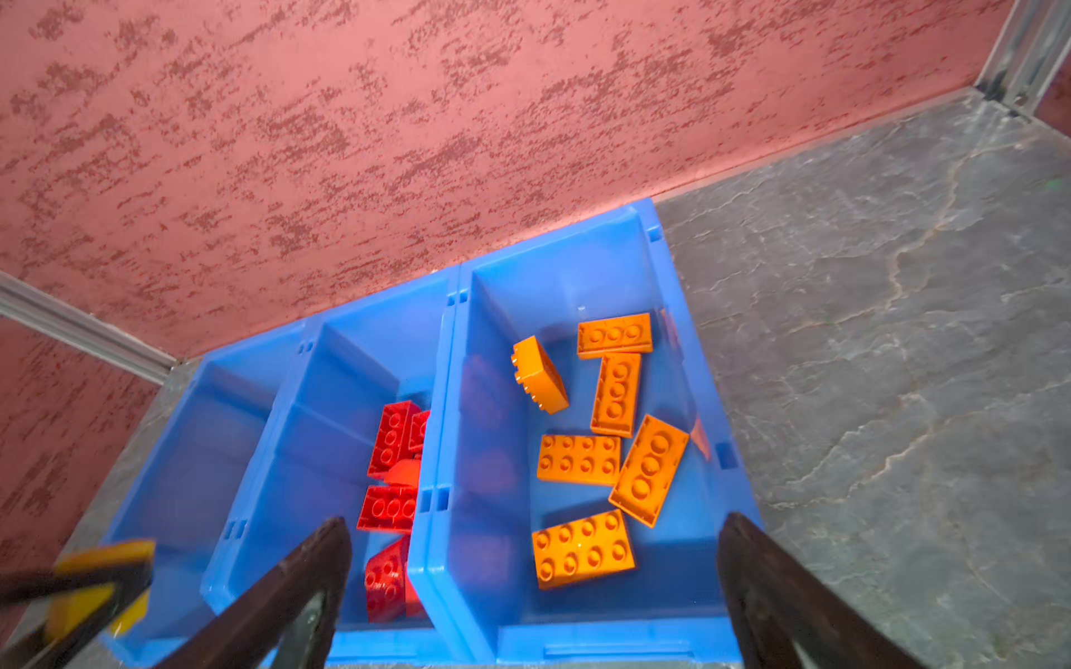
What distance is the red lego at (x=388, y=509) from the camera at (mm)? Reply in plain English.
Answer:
Along the camera's viewing axis, the red lego at (x=388, y=509) is 314 mm out.
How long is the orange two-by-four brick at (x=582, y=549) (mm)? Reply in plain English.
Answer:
The estimate for the length of the orange two-by-four brick at (x=582, y=549) is 64 mm.
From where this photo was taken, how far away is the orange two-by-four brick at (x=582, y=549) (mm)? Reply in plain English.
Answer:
The orange two-by-four brick at (x=582, y=549) lies at roughly 245 mm from the camera.
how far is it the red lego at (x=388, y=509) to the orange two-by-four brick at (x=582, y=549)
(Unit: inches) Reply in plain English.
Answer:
Going straight from the red lego at (x=388, y=509) to the orange two-by-four brick at (x=582, y=549) covers 6.6 in.
